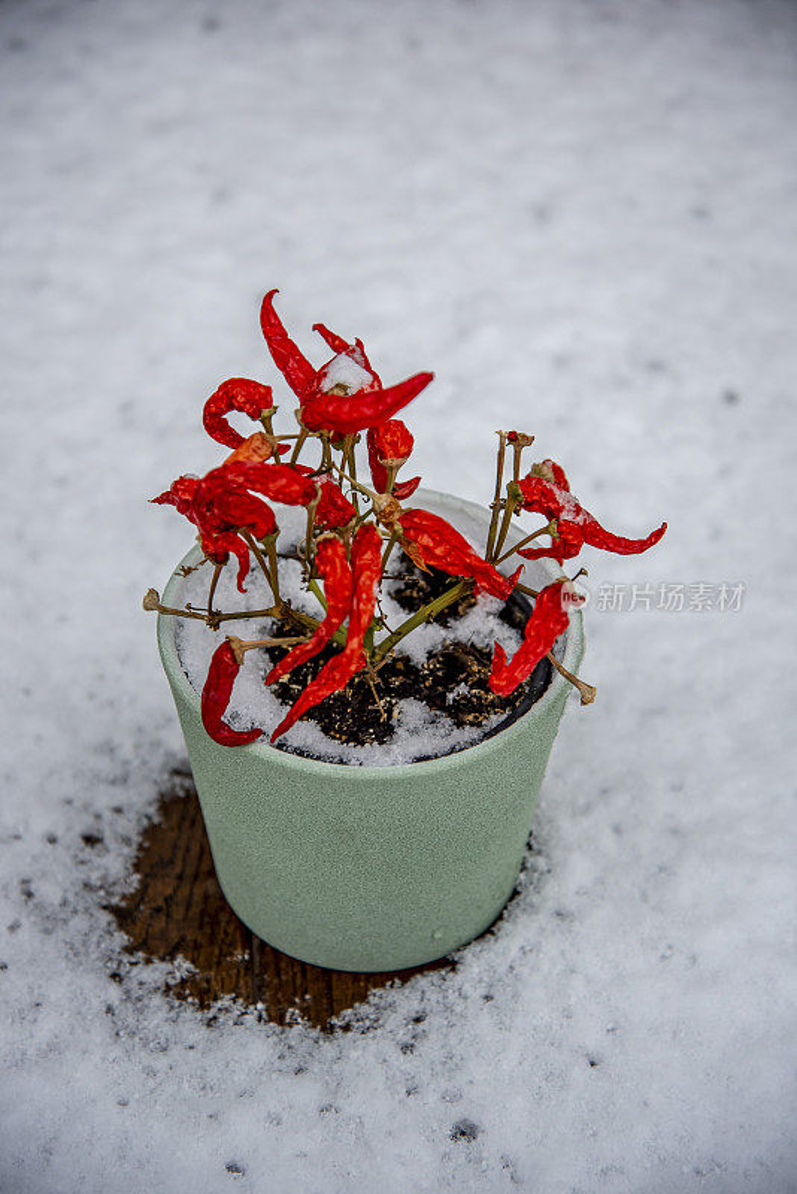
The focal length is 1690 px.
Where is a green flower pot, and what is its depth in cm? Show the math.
Position in the image: (369, 823)
Edge pixels: (217, 863), (544, 773)
Size in pixels = √((544 − 217)² + (863 − 773)²) = 339 px
True size ≈ 12.7 cm
Distance = focal length × true size ÷ size in pixels = 1690 × 12.7 ÷ 339 = 63.3 cm
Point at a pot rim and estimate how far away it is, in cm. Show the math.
Position in the image: (400, 767)
Edge pixels: (173, 687), (576, 672)
Size in pixels = √((576 − 173)² + (687 − 672)²) = 403 px
True size ≈ 14.6 cm
Distance = focal length × true size ÷ size in pixels = 1690 × 14.6 ÷ 403 = 61.2 cm
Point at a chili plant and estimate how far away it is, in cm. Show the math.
Position in the image: (358, 529)
Edge pixels: (175, 484), (649, 547)
Size in pixels = √((649 − 175)² + (547 − 484)²) = 478 px
True size ≈ 16.1 cm
Distance = focal length × true size ÷ size in pixels = 1690 × 16.1 ÷ 478 = 56.9 cm
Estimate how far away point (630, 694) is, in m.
0.823
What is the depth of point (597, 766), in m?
0.788
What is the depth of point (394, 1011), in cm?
68.9
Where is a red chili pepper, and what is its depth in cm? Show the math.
Position in the image: (354, 633)
Edge pixels: (275, 741), (378, 532)
Size in pixels = √((378 − 275)² + (741 − 532)²) = 233 px
True size ≈ 7.5 cm
Distance = focal length × true size ÷ size in pixels = 1690 × 7.5 ÷ 233 = 54.4 cm
